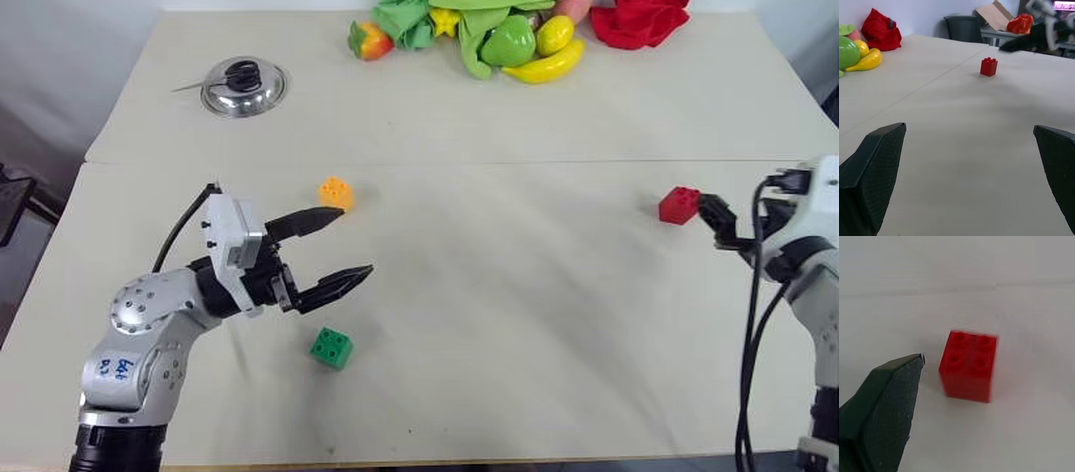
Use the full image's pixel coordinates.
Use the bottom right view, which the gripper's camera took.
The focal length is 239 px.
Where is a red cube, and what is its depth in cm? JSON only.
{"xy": [968, 365], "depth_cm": 13.9}
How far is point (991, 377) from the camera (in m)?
0.14
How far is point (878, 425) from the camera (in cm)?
6.3
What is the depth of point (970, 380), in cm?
13.8
